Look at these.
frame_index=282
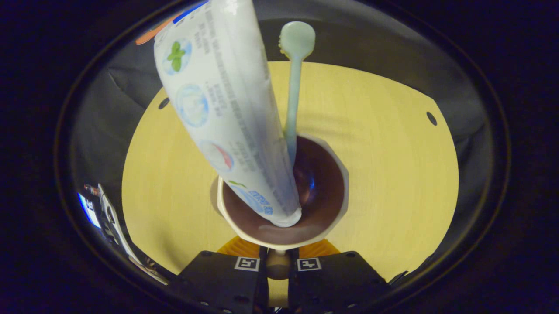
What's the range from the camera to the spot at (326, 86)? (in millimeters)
250 millimetres
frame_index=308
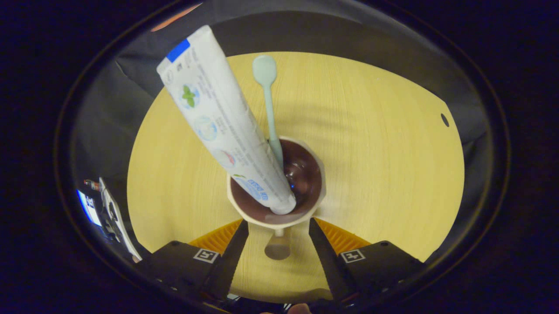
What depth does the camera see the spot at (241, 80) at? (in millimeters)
245 millimetres
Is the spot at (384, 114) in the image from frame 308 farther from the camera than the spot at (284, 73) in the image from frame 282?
no
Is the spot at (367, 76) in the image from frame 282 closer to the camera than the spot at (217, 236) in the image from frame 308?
no
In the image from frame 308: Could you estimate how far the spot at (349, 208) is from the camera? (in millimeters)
201 millimetres
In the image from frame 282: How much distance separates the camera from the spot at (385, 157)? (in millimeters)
214 millimetres
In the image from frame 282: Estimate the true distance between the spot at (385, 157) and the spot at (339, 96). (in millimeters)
168 millimetres
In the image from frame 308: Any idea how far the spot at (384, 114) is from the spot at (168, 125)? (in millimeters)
483 millimetres
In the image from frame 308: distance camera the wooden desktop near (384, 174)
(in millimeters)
202 millimetres
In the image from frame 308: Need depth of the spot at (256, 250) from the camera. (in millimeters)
202 millimetres
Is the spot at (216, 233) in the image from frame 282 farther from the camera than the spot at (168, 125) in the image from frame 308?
no
